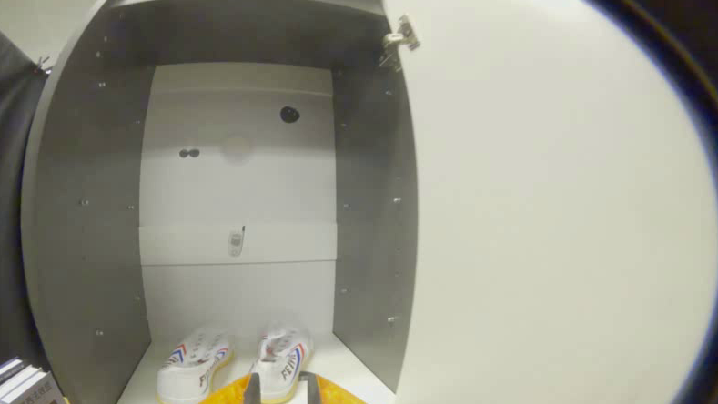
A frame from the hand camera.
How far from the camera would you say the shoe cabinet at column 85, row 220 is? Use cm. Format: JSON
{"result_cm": 21.0}
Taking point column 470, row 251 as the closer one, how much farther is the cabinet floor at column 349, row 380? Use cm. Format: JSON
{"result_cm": 10.7}
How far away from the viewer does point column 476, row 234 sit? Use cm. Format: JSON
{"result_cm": 22.5}
